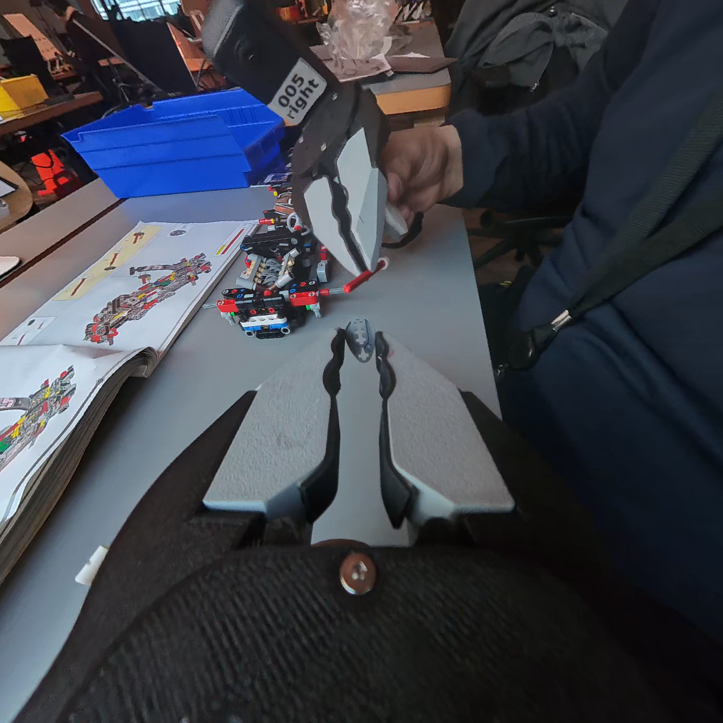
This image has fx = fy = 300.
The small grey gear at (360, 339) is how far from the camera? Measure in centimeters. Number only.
14.9
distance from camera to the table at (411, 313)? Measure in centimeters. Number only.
26.6
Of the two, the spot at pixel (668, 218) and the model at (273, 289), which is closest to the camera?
spot at pixel (668, 218)
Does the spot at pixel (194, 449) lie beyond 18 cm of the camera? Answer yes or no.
No
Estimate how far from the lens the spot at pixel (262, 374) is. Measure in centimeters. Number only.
24.1
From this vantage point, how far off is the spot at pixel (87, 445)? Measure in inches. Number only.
8.5
